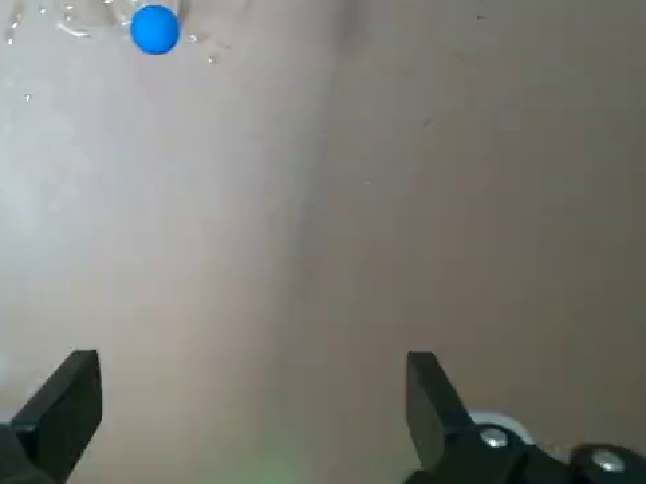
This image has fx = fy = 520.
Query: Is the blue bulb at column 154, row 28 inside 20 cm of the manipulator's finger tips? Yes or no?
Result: No.
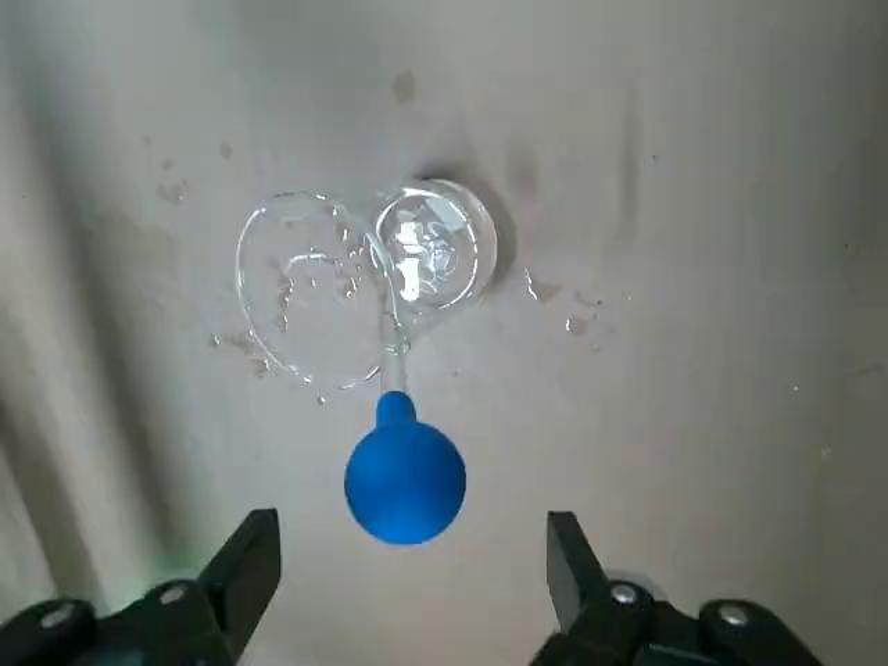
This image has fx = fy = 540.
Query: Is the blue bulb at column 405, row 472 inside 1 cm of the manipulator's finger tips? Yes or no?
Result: No.
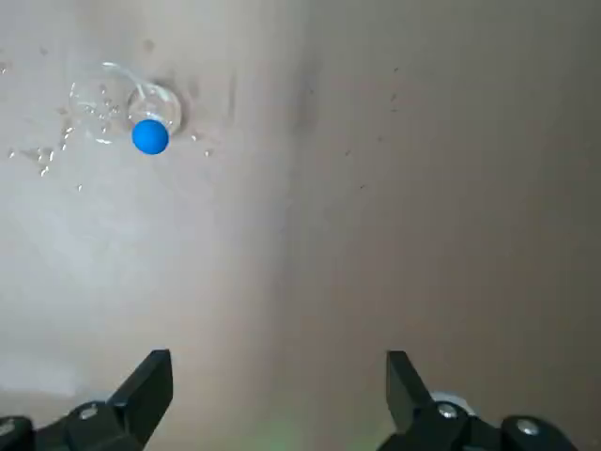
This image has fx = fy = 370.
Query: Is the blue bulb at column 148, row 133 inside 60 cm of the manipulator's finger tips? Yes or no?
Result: Yes.
